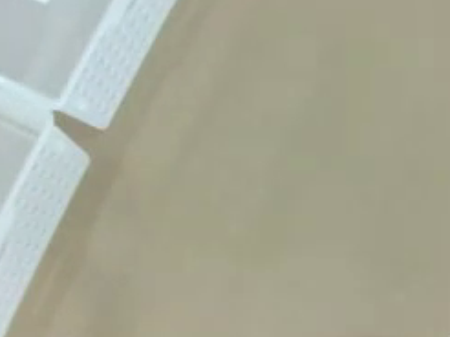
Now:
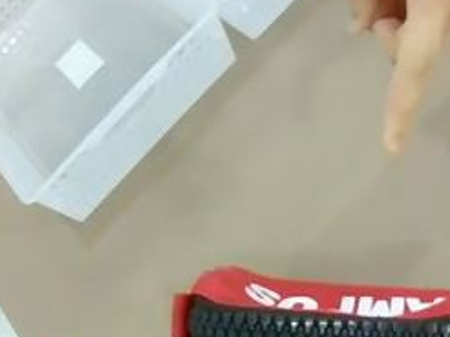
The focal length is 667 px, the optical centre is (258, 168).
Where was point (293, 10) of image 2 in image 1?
[140, 80]
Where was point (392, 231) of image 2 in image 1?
[330, 332]
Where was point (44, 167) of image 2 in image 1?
out of view
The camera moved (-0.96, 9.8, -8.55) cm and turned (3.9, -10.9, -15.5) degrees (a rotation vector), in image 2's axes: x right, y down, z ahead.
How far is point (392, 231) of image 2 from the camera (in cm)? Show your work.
In image 1: (330, 332)
Lens distortion: small
With the camera's turn undone = (330, 332) rotated by (-3.9, 10.9, 15.5) degrees = (408, 419)
Parallax in y = 419 - 231 = 188 px
Pixels from centre = 419 - 168 = 251 px
Depth = (focal length × move down - pixels from centre × move ahead) / parallax = (667 × 9.8 - 251 × (-8.55)) / 188 = (6536.6 - (-2146.05)) / 188 = 8682.65 / 188 = 46.2 cm
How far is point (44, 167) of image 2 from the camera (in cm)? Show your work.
In image 1: out of view, so can't triangulate
Depth by eye ≈ 58.3 cm
